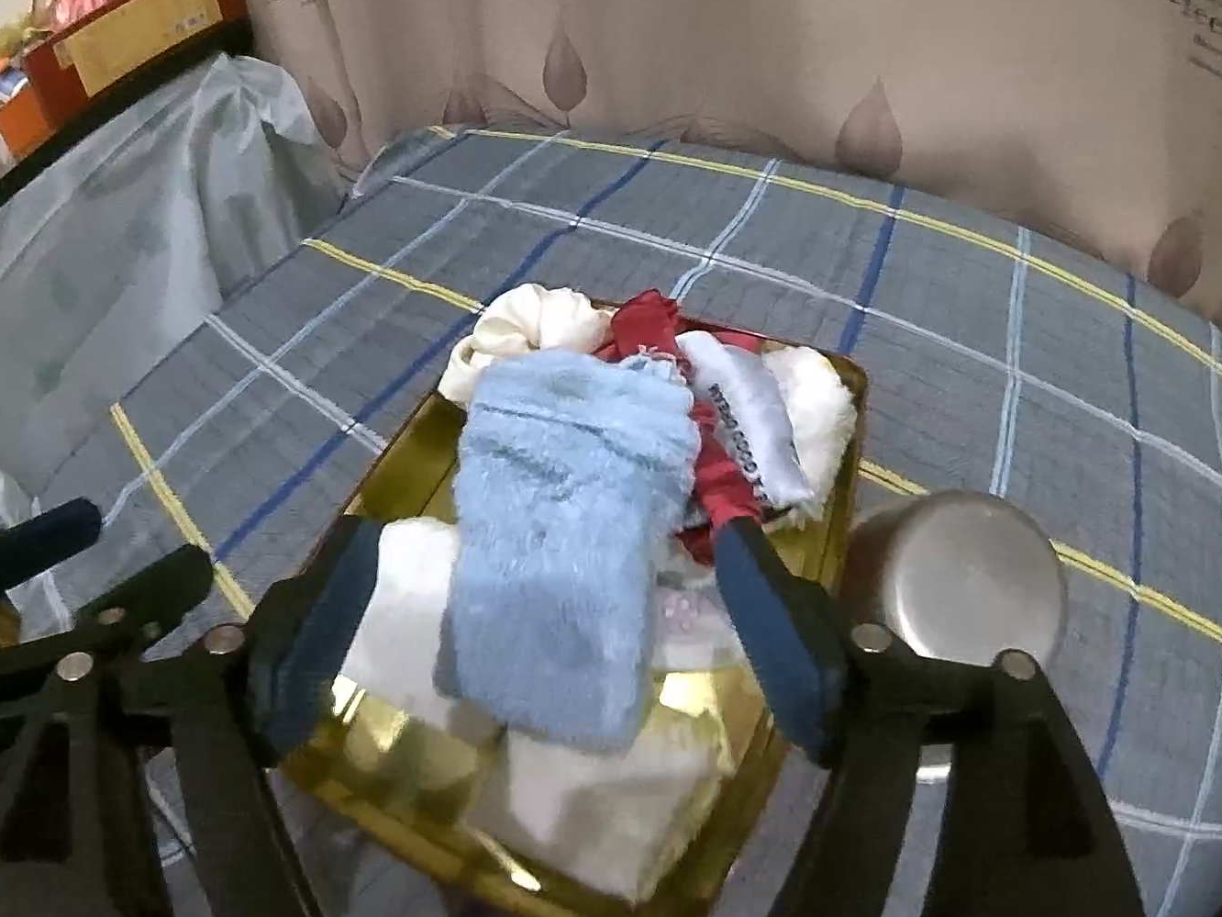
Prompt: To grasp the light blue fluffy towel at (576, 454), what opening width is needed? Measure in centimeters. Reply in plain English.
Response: A grasp on the light blue fluffy towel at (576, 454) requires a jaw opening of about 5.8cm.

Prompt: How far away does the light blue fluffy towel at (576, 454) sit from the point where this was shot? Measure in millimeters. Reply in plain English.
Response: The range from the camera to the light blue fluffy towel at (576, 454) is 158mm.

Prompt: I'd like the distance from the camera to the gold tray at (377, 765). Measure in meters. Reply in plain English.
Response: The z-distance from the camera to the gold tray at (377, 765) is 0.176m.

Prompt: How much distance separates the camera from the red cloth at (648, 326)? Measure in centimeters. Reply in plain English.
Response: Looking through the camera, the red cloth at (648, 326) is about 21.6cm away.

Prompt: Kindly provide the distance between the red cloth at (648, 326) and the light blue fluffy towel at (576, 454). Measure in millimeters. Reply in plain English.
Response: The red cloth at (648, 326) and the light blue fluffy towel at (576, 454) are 78mm apart.

